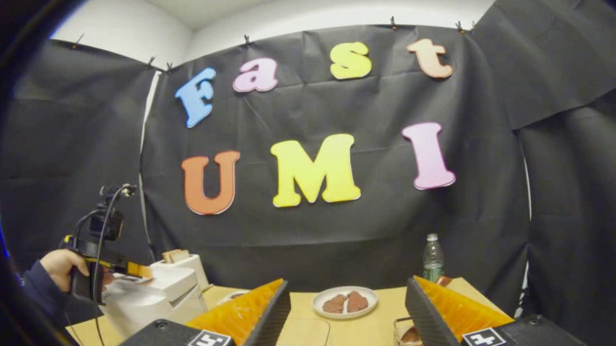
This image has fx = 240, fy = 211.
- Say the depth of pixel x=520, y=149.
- 732 millimeters
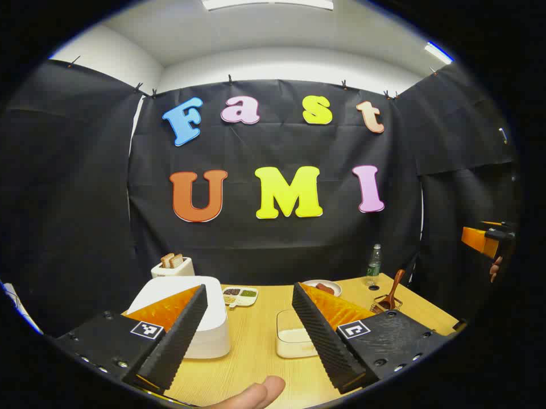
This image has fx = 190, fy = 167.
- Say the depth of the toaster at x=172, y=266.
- 577 millimeters
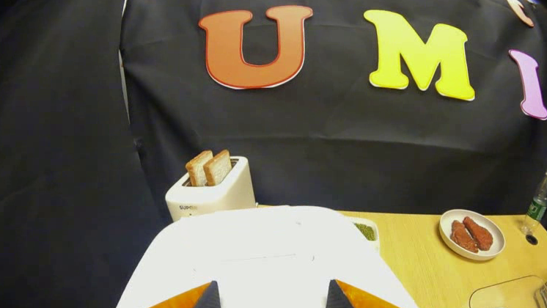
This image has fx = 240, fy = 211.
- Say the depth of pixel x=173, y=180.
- 710 millimeters
